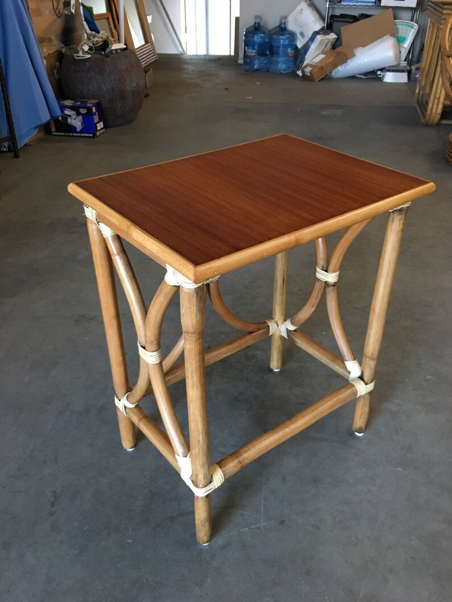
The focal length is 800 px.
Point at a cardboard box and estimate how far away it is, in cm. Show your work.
Pixel: (78, 120)
Endpoints: (49, 123), (99, 117)
Size in pixels = sqrt((99 - 49)**2 + (123 - 117)**2) = 50 px
True size ~ 29.3 cm
Distance from the camera = focal length * true size / size in pixels = 800 * 29.3 / 50 = 468.8 cm
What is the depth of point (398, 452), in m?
2.424
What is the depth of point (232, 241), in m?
1.931
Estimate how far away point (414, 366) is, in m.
2.687
